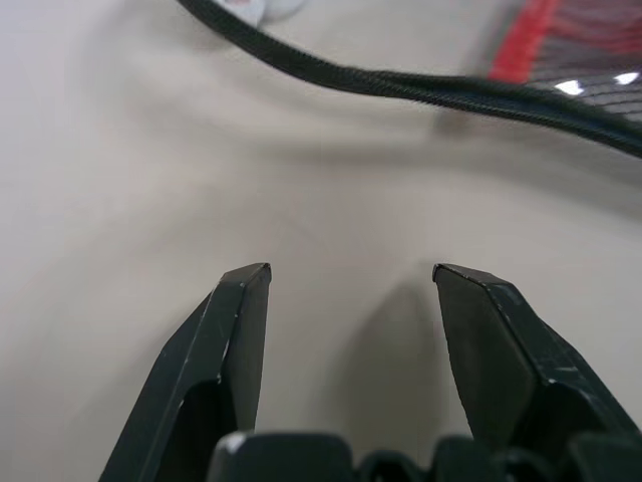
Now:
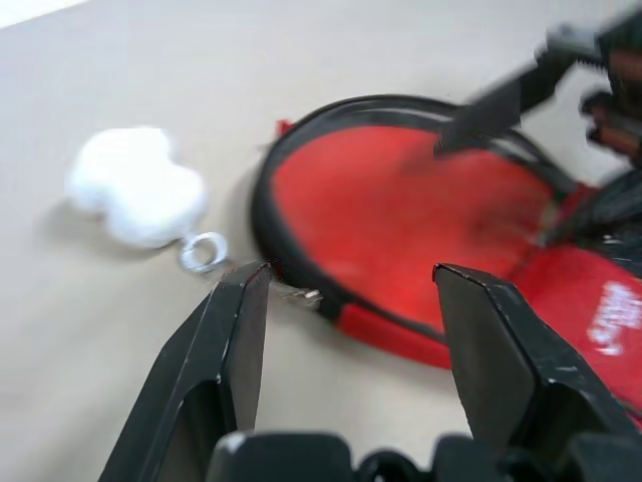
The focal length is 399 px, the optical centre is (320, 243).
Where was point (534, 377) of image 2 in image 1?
on the gripper
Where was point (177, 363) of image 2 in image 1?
on the gripper
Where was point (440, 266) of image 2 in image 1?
on the gripper
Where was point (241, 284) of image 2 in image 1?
on the gripper
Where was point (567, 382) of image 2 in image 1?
on the gripper
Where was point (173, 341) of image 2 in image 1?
on the gripper
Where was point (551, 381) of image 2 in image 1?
on the gripper
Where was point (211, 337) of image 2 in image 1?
on the gripper
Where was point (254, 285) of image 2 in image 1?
on the gripper
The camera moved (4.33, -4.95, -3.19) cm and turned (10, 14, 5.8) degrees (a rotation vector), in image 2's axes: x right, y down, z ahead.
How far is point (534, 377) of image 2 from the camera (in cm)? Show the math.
Same point in image 1: it moves with the camera, so can't triangulate
Estimated depth ≈ 6.1 cm
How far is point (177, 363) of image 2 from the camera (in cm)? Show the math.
Same point in image 1: it moves with the camera, so can't triangulate
Estimated depth ≈ 6.4 cm
